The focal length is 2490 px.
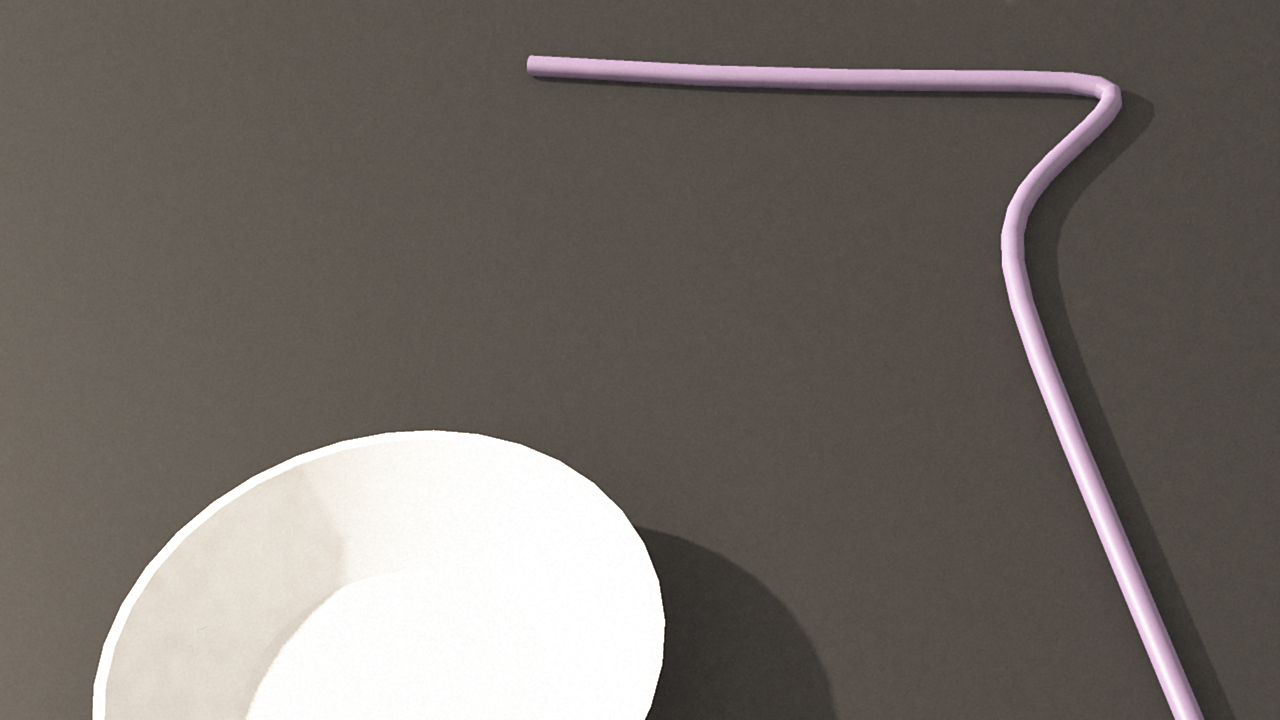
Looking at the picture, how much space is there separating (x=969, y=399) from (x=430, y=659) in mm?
167

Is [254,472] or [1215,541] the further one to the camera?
[254,472]

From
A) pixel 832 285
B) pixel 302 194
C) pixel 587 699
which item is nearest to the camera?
pixel 587 699

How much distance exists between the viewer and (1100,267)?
2.364 ft

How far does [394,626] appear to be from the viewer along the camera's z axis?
2.187 feet

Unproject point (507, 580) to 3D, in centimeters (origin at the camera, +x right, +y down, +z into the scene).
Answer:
(-3.6, 5.9, 66.9)

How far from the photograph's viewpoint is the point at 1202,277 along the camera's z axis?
71.2 cm

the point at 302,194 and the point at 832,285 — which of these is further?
the point at 302,194

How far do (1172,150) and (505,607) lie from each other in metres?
0.249

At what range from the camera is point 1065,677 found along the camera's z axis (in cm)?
62.9

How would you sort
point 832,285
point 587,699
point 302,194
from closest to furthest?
point 587,699, point 832,285, point 302,194

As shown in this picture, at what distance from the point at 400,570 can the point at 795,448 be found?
0.114 meters

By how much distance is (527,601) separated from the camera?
664 millimetres

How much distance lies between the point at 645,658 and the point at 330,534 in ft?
0.352

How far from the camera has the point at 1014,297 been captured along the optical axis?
2.329ft

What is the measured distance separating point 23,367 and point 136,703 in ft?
0.512

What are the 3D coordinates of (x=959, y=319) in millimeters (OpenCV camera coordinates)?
(92, -12, 715)

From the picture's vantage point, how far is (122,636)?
0.653 meters

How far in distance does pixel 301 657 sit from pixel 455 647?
0.138ft

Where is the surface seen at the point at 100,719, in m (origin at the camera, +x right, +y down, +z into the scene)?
(-0.138, 0.092, 0.635)

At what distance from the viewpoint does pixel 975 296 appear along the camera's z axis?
720mm

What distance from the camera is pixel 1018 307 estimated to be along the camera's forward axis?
70.7 centimetres
